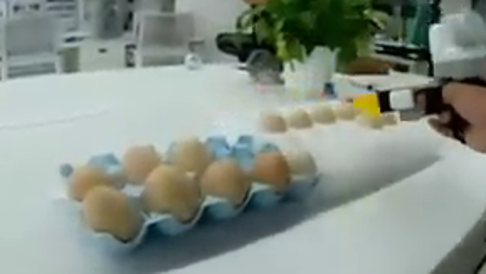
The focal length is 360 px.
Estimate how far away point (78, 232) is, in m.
0.30
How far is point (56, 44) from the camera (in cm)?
256.5
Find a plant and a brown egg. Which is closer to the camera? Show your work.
Plant: pixel (316, 9), depth ≈ 80.3 cm
Brown egg: pixel (222, 180), depth ≈ 29.8 cm
Comparison: 29.8 < 80.3
Closer to the camera: brown egg
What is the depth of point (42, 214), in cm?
32.6
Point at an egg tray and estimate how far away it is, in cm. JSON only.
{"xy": [163, 226], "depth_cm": 28.1}
